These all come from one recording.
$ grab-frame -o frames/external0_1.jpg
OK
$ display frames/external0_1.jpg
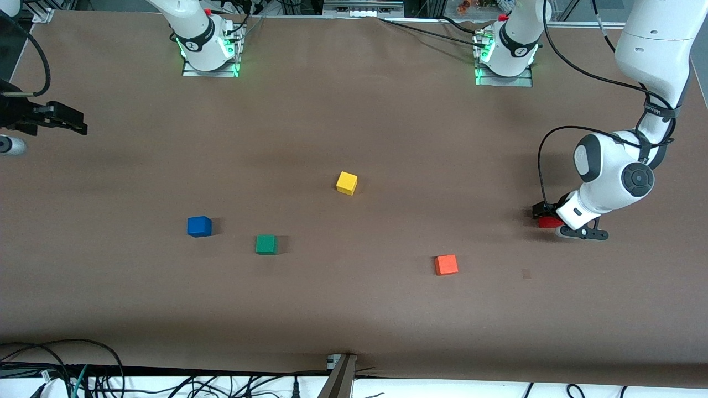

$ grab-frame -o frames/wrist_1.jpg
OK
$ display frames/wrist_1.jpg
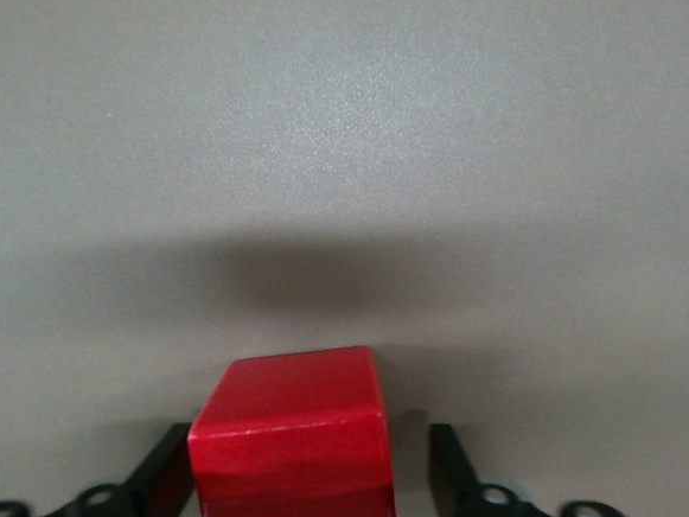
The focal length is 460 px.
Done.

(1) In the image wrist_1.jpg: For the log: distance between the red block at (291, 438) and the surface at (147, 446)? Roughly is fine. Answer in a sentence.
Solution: The estimated distance from the surface at (147, 446) to the red block at (291, 438) is 0.08 meters.
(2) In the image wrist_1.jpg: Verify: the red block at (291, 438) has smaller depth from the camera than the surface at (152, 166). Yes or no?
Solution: Yes
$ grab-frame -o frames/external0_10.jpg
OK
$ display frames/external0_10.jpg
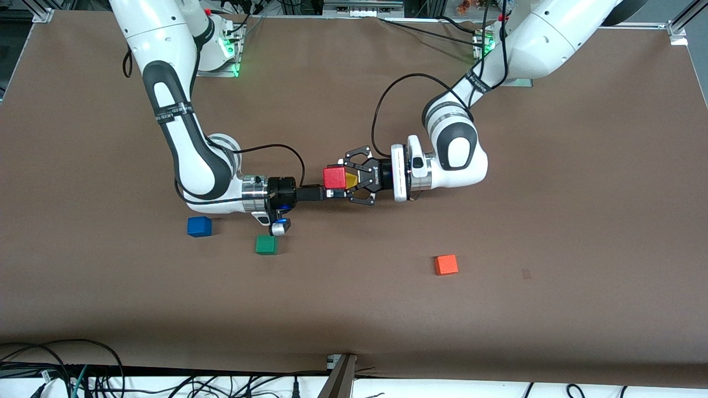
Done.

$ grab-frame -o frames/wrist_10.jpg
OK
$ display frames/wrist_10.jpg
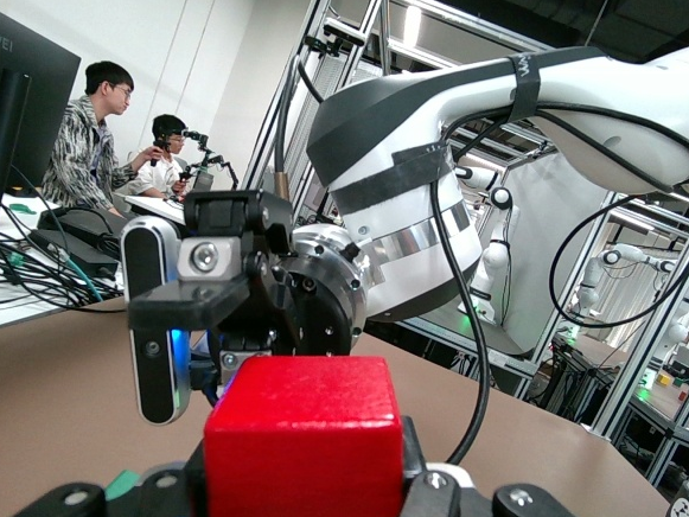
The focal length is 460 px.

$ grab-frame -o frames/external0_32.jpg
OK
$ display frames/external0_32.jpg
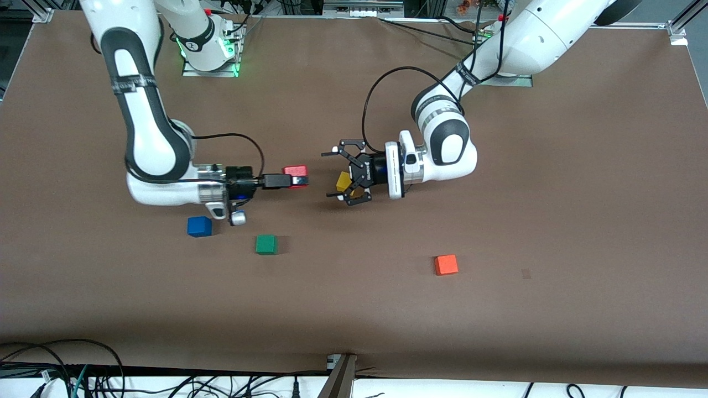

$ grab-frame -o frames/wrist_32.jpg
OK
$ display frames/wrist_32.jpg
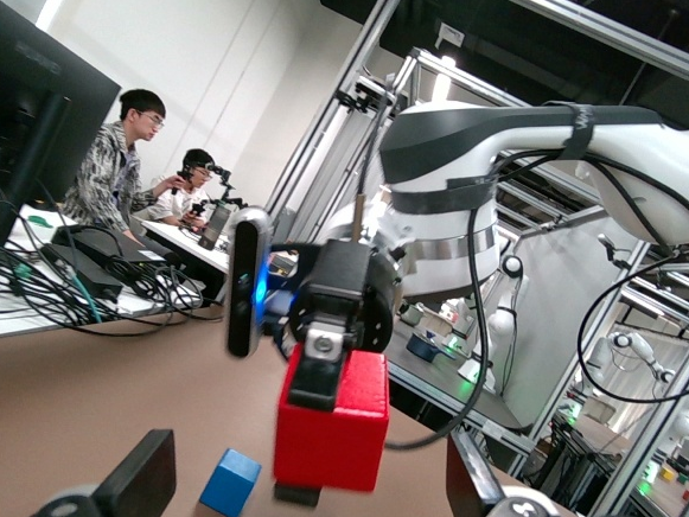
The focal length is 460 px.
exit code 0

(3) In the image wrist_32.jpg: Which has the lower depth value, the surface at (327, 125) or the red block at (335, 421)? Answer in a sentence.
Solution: Of the two, the surface at (327, 125) and the red block at (335, 421), the one nearest the camera is the red block at (335, 421).
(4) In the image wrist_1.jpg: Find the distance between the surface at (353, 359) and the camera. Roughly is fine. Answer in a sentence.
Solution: The camera sees the surface at (353, 359) at a depth of 0.15 meters.
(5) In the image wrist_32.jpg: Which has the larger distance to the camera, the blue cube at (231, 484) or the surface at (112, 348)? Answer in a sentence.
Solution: For the blue cube at (231, 484) versus the surface at (112, 348), the deeper object is the surface at (112, 348).
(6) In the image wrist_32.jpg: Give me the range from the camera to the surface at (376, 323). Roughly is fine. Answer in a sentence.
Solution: The camera sees the surface at (376, 323) at a depth of 0.33 meters.
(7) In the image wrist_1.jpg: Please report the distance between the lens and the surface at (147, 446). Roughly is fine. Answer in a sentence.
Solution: The depth of the surface at (147, 446) is 0.16 meters.
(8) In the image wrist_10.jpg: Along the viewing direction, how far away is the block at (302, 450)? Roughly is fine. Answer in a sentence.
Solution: The photo places the block at (302, 450) at a depth of 0.11 meters.
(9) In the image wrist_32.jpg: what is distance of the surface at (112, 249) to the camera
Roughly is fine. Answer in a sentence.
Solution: Looking through the camera, the surface at (112, 249) is about 1.08 meters away.
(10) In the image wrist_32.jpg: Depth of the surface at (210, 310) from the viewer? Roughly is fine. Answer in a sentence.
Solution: Along the camera's viewing axis, the surface at (210, 310) is 1.24 meters out.
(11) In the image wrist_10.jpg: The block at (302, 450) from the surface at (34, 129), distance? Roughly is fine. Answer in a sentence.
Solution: A straight line from the block at (302, 450) to the surface at (34, 129) would be 1.09 meters long.
